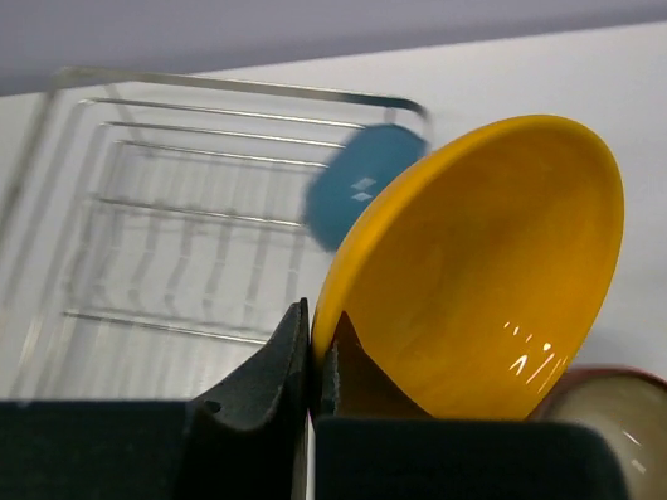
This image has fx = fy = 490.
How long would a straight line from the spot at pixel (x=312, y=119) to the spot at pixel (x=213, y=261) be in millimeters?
175 mm

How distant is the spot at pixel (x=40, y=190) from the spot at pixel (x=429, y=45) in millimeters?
434 mm

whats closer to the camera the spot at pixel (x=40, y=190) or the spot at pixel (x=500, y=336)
the spot at pixel (x=500, y=336)

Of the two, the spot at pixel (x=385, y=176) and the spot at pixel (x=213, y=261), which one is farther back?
the spot at pixel (x=213, y=261)

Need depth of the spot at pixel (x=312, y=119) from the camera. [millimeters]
505 mm

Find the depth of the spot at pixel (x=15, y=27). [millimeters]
473 mm

